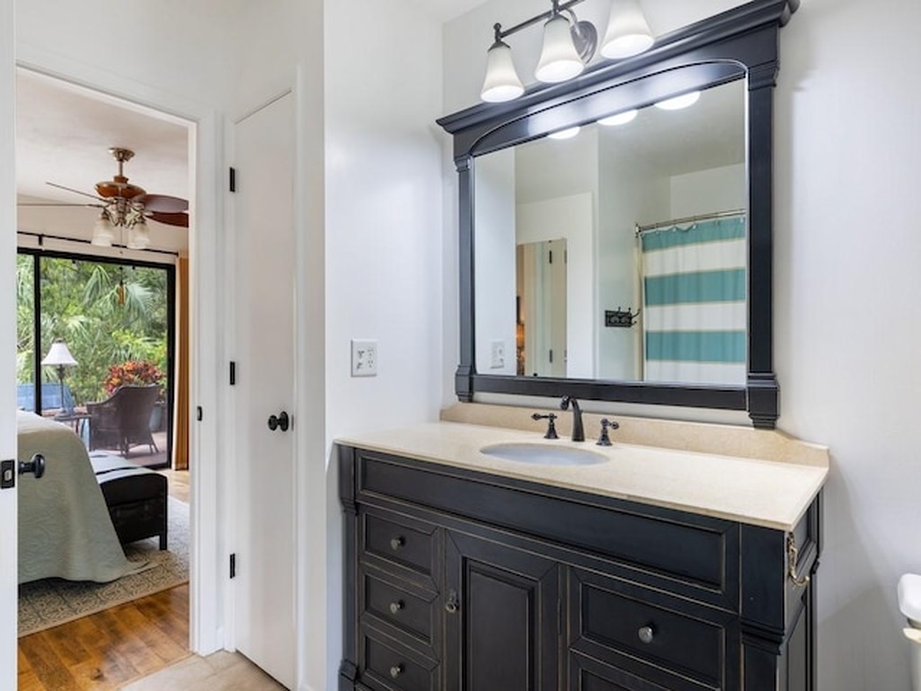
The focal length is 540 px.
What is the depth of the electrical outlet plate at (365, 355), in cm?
188.0
